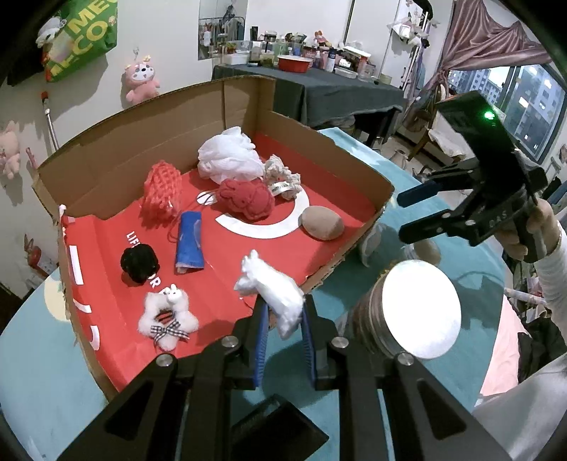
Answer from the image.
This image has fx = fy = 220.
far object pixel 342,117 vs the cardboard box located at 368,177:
pixel 342,117
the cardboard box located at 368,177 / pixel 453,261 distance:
0.198 meters
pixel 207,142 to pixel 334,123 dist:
1.190 meters
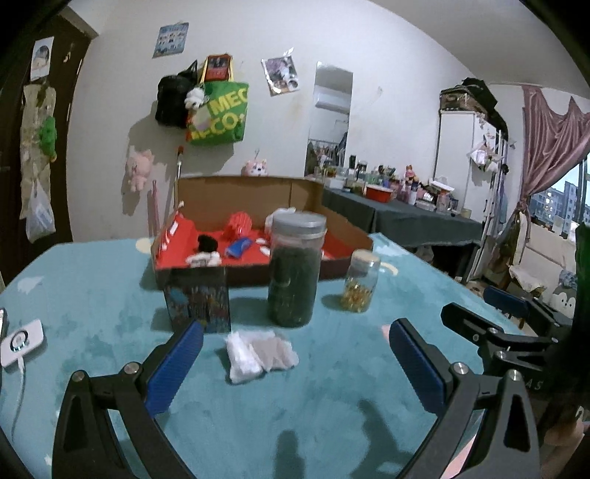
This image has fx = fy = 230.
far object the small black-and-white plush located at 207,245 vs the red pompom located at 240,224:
the red pompom
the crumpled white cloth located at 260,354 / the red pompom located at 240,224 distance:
0.320 meters
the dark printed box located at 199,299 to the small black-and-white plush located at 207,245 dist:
0.211 meters
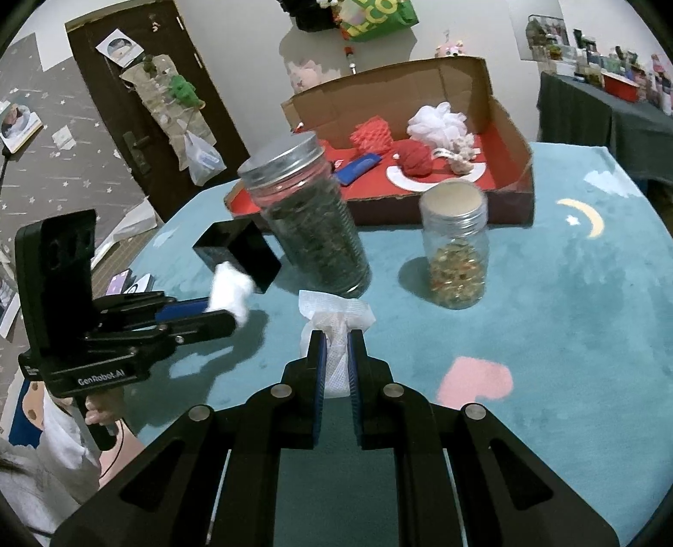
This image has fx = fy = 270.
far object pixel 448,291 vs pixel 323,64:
pixel 323,64
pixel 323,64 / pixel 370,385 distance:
1.456 meters
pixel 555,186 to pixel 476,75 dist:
0.212 meters
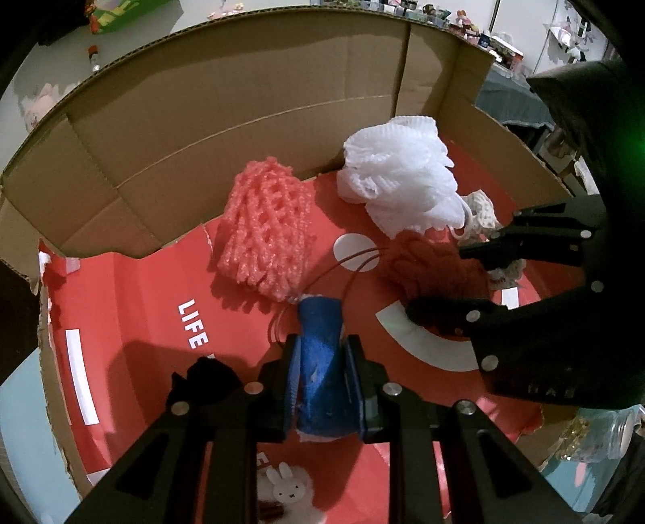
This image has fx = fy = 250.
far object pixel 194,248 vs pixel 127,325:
pixel 194,248
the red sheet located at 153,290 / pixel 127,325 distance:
0.034 meters
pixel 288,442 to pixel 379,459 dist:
0.051 meters
